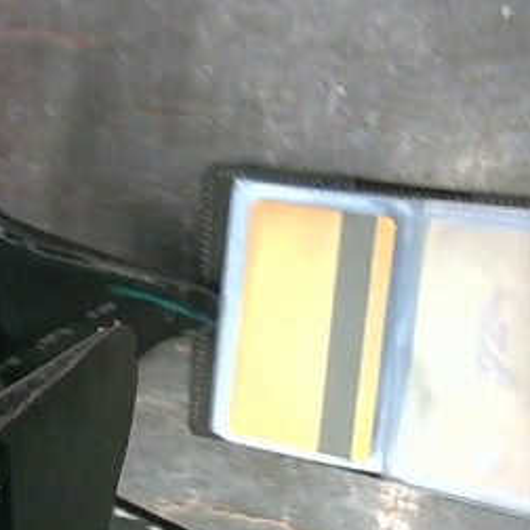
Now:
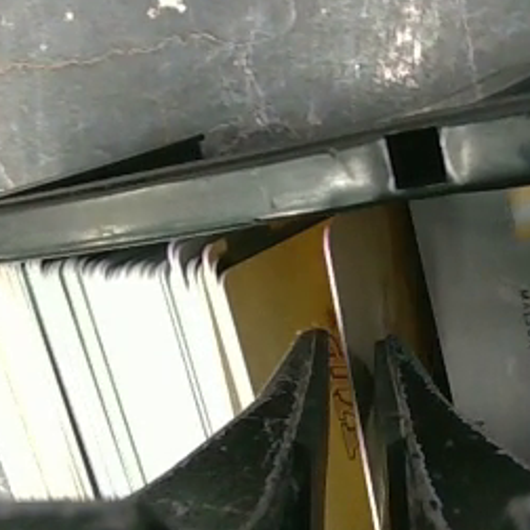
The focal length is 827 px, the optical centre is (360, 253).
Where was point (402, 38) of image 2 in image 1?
out of view
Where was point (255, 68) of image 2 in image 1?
out of view
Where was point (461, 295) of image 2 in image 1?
out of view
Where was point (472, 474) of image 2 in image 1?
on the gripper
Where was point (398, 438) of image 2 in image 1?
on the gripper
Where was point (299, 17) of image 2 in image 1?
out of view
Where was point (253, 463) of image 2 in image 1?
on the gripper
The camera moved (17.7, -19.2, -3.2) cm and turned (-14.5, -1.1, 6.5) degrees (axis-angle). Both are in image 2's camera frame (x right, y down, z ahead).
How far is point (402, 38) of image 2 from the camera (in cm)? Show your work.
Match in image 1: out of view, so can't triangulate
Estimated depth ≈ 17.8 cm
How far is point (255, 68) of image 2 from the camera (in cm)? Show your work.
Match in image 1: out of view, so can't triangulate
Estimated depth ≈ 19.5 cm
